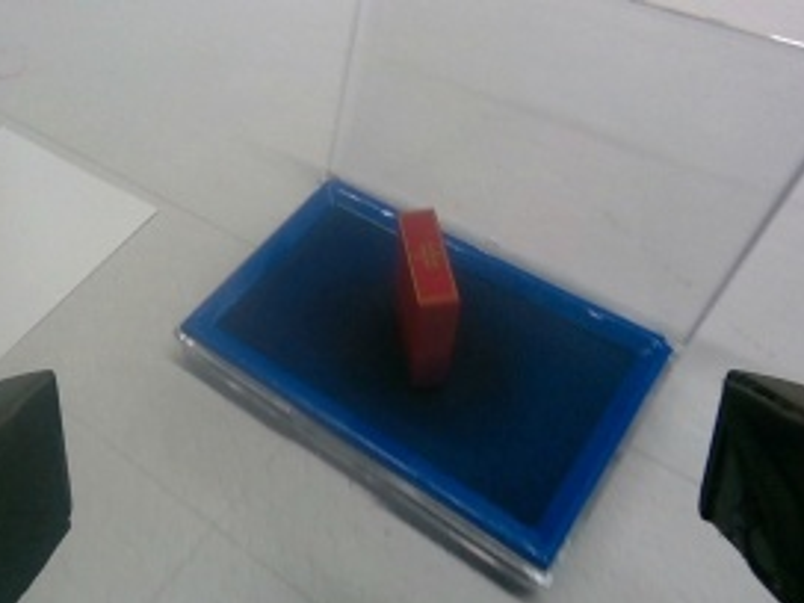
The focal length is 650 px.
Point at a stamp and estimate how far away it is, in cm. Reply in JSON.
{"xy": [427, 294], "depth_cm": 16.1}
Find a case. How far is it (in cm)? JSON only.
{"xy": [524, 444], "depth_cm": 18.2}
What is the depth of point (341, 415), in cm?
19.1
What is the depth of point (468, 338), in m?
0.20
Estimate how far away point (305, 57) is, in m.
0.31
